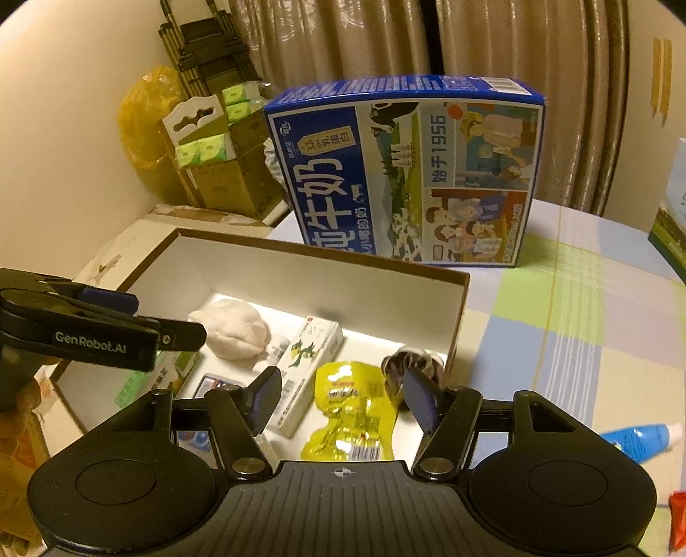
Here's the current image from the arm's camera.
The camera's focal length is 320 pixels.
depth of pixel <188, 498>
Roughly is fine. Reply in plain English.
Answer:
In this image, the depth of pixel <188, 498> is roughly 0.04 meters.
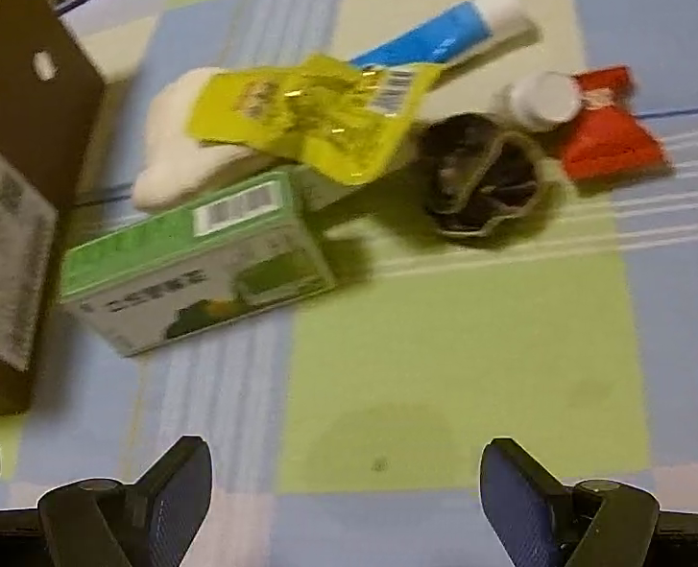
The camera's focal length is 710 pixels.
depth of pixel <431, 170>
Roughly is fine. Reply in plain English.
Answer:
In this image, the depth of pixel <431, 170> is roughly 0.32 meters.
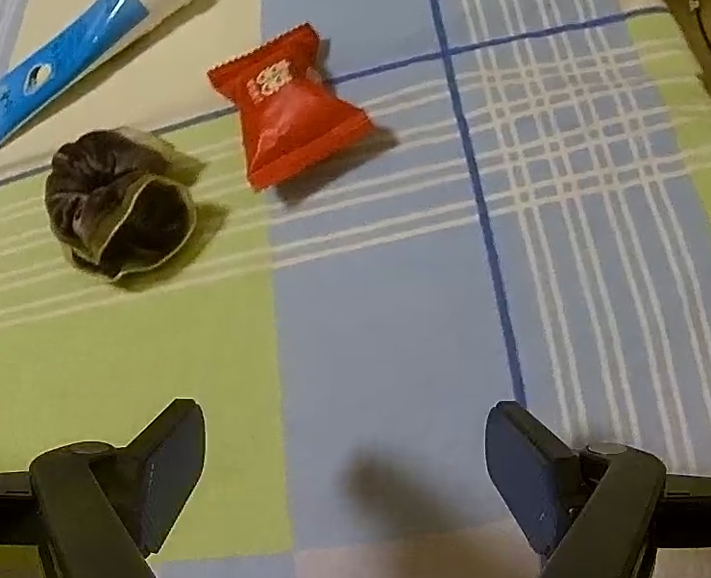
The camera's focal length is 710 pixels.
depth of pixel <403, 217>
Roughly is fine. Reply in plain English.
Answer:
In this image, the depth of pixel <403, 217> is roughly 0.25 meters.
